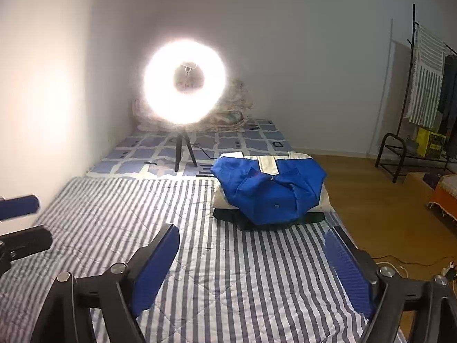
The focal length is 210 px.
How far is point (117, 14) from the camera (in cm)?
80.1
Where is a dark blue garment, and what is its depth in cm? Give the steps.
Pixel: (269, 199)
Endpoints: (223, 190), (320, 192)
Apparent size = √((320 − 223)² + (192 − 190)²) = 97 px
Actual size ≈ 26.4 cm
Depth = focal length × actual size / apparent size = 210 × 26.4 / 97 = 57.2 cm
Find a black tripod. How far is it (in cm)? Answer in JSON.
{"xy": [182, 132], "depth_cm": 83.4}
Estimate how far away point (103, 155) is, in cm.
91.4
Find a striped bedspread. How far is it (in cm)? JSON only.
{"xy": [244, 302], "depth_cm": 35.4}
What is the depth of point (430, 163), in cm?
176.8
